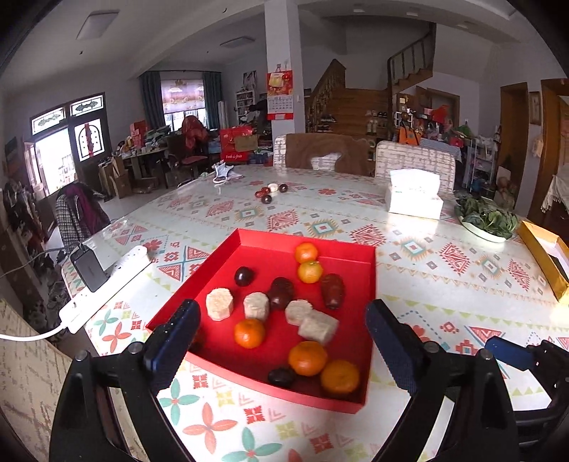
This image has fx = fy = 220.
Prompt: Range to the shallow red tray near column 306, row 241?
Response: That's 34.8 cm.

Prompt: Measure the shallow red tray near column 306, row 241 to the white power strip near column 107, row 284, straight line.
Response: 34.9 cm

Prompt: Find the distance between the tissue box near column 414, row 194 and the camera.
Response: I'd say 44.5 cm.

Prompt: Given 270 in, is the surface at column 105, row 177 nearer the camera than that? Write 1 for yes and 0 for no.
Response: 1

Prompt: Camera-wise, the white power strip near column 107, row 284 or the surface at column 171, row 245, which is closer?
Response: The white power strip near column 107, row 284 sits closer.

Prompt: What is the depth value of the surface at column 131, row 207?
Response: The camera is 275.5 cm from the surface at column 131, row 207.

